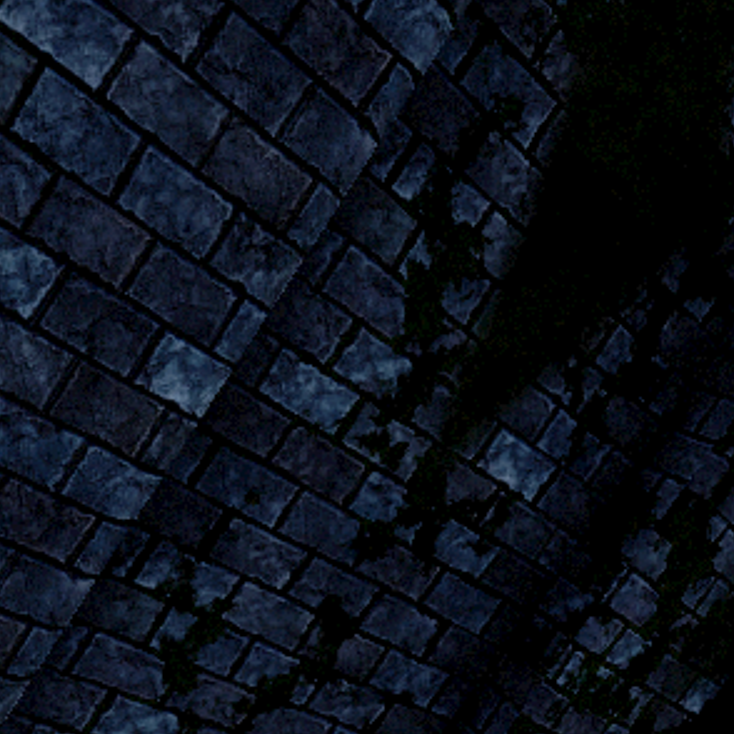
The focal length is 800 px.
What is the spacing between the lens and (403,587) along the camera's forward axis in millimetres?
3136

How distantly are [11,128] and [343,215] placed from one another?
1.09 meters

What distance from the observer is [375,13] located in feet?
7.12

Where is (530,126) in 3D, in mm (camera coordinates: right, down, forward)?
(510, -786, 2841)

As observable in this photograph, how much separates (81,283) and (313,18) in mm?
890

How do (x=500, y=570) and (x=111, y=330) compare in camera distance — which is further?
(x=500, y=570)

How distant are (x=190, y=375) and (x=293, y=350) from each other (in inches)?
20.6

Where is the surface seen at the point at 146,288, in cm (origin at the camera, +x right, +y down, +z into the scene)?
(-59, -20, 205)

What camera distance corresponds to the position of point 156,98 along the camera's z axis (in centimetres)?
195

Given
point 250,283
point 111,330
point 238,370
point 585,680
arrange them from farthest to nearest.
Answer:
point 585,680, point 238,370, point 250,283, point 111,330

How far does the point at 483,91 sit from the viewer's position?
8.92 ft

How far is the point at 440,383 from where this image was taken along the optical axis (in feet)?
9.68

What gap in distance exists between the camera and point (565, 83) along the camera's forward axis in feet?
9.39

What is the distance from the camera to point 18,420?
1971mm

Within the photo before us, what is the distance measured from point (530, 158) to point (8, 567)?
213 centimetres

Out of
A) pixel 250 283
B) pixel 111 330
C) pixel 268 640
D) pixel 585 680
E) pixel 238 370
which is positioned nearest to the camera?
pixel 111 330

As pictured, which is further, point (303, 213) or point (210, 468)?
point (210, 468)

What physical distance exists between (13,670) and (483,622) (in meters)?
1.96

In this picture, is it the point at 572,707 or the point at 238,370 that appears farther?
the point at 572,707

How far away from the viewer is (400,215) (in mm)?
2693

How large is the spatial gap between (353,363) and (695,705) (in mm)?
2330

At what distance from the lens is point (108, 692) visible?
263 cm

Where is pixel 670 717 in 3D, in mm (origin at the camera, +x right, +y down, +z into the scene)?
(1293, 1552, 3668)
